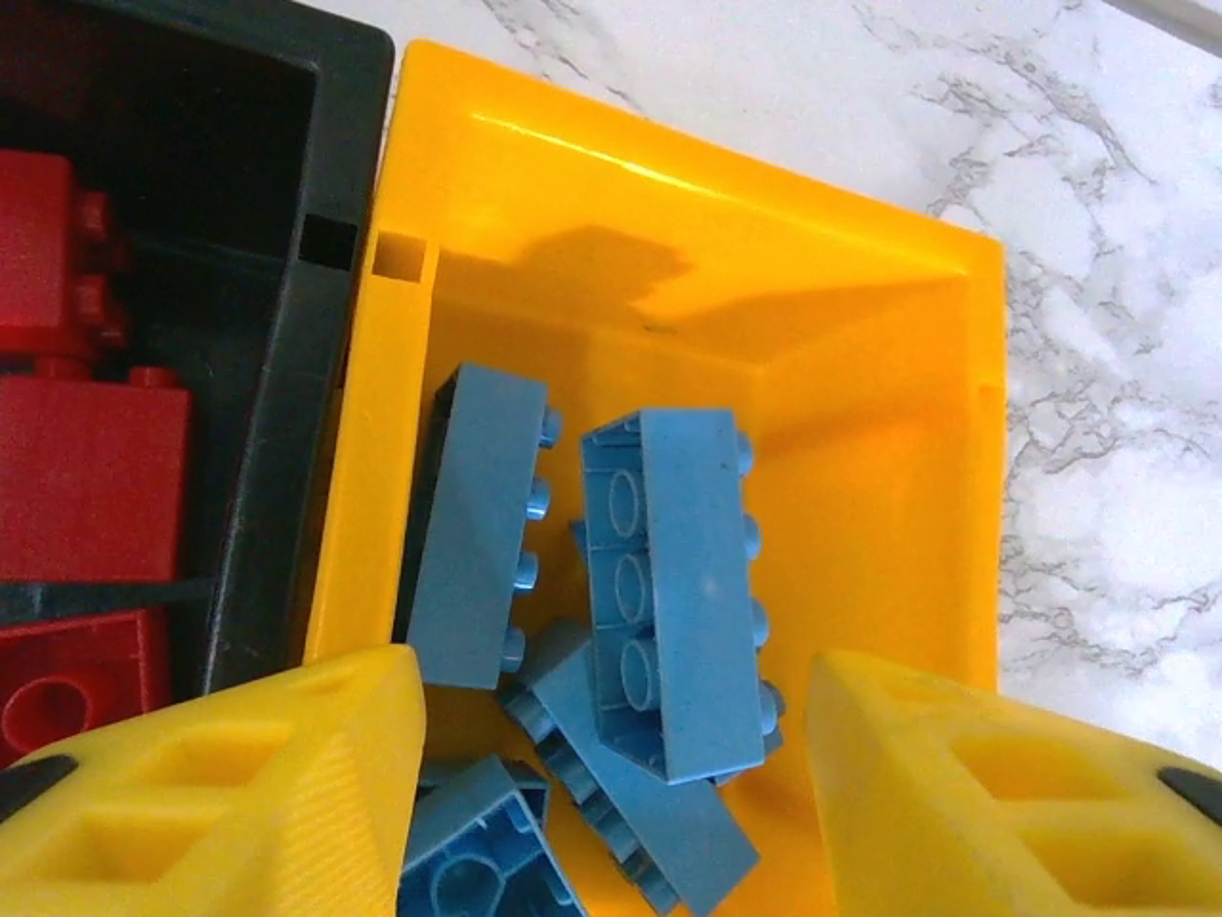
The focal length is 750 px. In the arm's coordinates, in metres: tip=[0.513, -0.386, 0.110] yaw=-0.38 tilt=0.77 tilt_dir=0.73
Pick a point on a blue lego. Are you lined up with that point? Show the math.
Blue lego: at (478, 488)
Going straight down, the gripper lands at: (501, 645)
Offset right in the picture ≈ -0.006 m
Offset up in the picture ≈ 0.031 m
Picture right, in the arm's axes = (cos(yaw), sin(yaw)) = (cos(-0.38), sin(-0.38)) = (0.929, -0.371)
Picture up, in the arm's axes = (-sin(yaw), cos(yaw)) = (0.371, 0.929)
Move = offset right × picture right + offset up × picture up = -0.006 × (0.929, -0.371) + 0.031 × (0.371, 0.929) = (0.006, 0.031) m
New position = tip + move = (0.513, -0.386) + (0.006, 0.031) = (0.519, -0.355) m
Length of the move = √(0.006² + 0.031²) = 0.032 m
Lined up (within 0.02 m)? 0.032 ≥ 0.02, so no
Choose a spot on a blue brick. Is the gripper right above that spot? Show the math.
Blue brick: at (684, 705)
Going straight down, the gripper lands at: (501, 645)
Offset right in the picture ≈ 0.024 m
Offset up in the picture ≈ -0.008 m
Picture right, in the arm's axes = (cos(yaw), sin(yaw)) = (cos(-0.38), sin(-0.38)) = (0.929, -0.371)
Picture up, in the arm's axes = (-sin(yaw), cos(yaw)) = (0.371, 0.929)
Move = offset right × picture right + offset up × picture up = 0.024 × (0.929, -0.371) + (-0.008) × (0.371, 0.929) = (0.019, -0.016) m
New position = tip + move = (0.513, -0.386) + (0.019, -0.016) = (0.532, -0.402) m
Length of the move = √(0.019² + (-0.016)²) = 0.025 m
Lined up (within 0.02 m)? 0.025 ≥ 0.02, so no
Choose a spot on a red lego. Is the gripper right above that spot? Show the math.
Red lego: at (62, 247)
Going straight down, the gripper lands at: (501, 645)
Offset right in the picture ≈ -0.082 m
Offset up in the picture ≈ 0.070 m
Picture right, in the arm's axes = (cos(yaw), sin(yaw)) = (cos(-0.38), sin(-0.38)) = (0.929, -0.371)
Picture up, in the arm's axes = (-sin(yaw), cos(yaw)) = (0.371, 0.929)
Move = offset right × picture right + offset up × picture up = -0.082 × (0.929, -0.371) + 0.070 × (0.371, 0.929) = (-0.050, 0.095) m
New position = tip + move = (0.513, -0.386) + (-0.050, 0.095) = (0.463, -0.291) m
Length of the move = √((-0.050)² + 0.095²) = 0.107 m
Lined up (within 0.02 m)? 0.107 ≥ 0.02, so no
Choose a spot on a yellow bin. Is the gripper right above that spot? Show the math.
Yellow bin: at (566, 243)
Going straight down, the gripper lands at: (501, 645)
Offset right in the picture ≈ 0.007 m
Offset up in the picture ≈ 0.079 m
Picture right, in the arm's axes = (cos(yaw), sin(yaw)) = (cos(-0.38), sin(-0.38)) = (0.929, -0.371)
Picture up, in the arm's axes = (-sin(yaw), cos(yaw)) = (0.371, 0.929)
Move = offset right × picture right + offset up × picture up = 0.007 × (0.929, -0.371) + 0.079 × (0.371, 0.929) = (0.036, 0.071) m
New position = tip + move = (0.513, -0.386) + (0.036, 0.071) = (0.549, -0.315) m
Length of the move = √(0.036² + 0.071²) = 0.080 m
Lined up (within 0.02 m)? 0.080 ≥ 0.02, so no
